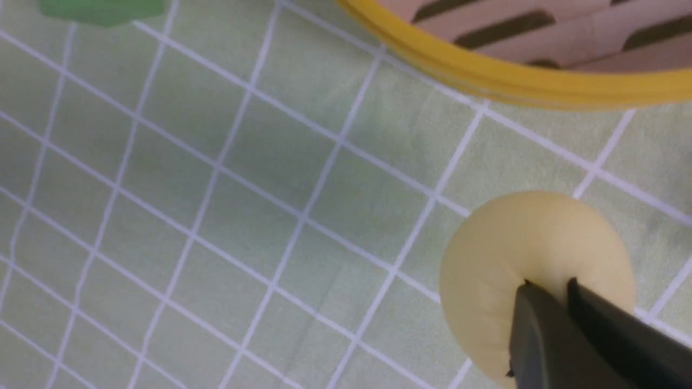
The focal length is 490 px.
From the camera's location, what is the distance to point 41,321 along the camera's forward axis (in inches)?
11.23

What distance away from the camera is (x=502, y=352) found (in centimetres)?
11.6

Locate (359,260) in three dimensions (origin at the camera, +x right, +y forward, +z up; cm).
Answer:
(0.1, 22.3, -2.6)

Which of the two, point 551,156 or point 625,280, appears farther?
point 551,156

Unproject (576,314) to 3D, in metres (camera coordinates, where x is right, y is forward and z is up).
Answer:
(0.043, 0.097, -0.022)

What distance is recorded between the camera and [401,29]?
13.6 cm

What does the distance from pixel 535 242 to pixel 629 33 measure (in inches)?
3.47

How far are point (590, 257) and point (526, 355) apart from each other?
1.31 inches

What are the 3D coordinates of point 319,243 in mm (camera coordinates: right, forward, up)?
(-17, 227, -19)

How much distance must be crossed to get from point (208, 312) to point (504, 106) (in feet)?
0.570

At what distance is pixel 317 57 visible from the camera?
0.211 metres

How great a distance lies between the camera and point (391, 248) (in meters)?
0.218

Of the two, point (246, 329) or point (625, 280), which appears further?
point (246, 329)

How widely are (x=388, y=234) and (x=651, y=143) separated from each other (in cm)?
10.8

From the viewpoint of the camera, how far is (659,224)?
0.616 feet

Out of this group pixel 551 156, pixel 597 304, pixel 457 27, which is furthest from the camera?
pixel 551 156

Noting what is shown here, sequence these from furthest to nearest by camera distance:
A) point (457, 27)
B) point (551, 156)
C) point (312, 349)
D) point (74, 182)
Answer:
point (74, 182)
point (312, 349)
point (551, 156)
point (457, 27)

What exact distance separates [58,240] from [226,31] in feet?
0.499

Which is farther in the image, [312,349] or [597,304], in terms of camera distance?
[312,349]

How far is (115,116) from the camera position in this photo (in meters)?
0.246

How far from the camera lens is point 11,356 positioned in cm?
29.8

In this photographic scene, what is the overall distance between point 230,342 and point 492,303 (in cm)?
17.4

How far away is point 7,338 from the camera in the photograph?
0.296 meters
